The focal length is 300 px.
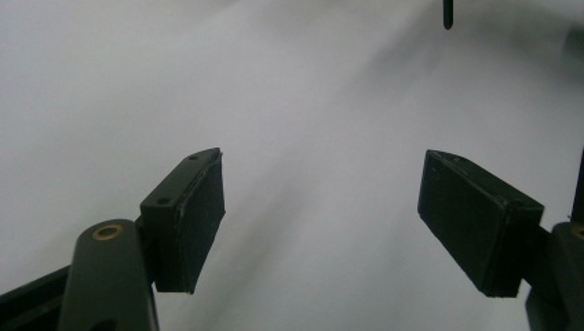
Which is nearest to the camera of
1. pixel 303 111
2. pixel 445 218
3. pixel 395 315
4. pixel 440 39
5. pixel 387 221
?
pixel 445 218

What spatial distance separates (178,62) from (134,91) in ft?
0.109

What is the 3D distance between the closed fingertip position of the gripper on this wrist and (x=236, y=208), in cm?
6.1

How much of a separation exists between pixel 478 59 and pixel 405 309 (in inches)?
8.20

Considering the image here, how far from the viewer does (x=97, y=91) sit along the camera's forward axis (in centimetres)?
17.0

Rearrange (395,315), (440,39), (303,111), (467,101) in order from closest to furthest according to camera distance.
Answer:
(395,315)
(303,111)
(467,101)
(440,39)

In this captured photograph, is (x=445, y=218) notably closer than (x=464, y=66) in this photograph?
Yes

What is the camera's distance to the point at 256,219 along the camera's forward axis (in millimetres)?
155

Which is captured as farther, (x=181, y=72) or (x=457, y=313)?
(x=181, y=72)

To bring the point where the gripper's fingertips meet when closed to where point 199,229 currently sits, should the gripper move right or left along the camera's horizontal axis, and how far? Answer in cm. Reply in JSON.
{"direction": "left", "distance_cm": 3.5}

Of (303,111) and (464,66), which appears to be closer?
(303,111)

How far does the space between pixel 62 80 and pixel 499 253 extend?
0.713 feet

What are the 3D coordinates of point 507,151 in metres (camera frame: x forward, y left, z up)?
(0.207, -0.152, 0.010)

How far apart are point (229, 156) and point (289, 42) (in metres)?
0.101

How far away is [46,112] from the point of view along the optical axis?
0.524 feet

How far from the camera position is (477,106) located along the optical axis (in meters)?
0.220

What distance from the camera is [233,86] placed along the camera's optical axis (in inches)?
7.41

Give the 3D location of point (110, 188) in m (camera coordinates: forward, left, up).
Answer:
(0.149, 0.090, -0.012)

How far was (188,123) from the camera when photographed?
6.76 inches

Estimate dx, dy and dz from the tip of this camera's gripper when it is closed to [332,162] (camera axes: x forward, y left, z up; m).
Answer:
(0.066, -0.014, 0.008)

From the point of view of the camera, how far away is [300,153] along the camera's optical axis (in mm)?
177

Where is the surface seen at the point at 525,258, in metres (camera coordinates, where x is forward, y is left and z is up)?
(0.073, -0.058, -0.023)

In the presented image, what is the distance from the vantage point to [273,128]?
0.592ft

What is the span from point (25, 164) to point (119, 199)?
49mm

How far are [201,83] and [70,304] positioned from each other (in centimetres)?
15.7

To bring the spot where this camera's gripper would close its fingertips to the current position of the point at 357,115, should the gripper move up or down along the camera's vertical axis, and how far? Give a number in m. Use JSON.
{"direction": "up", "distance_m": 0.039}

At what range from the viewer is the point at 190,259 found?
74mm
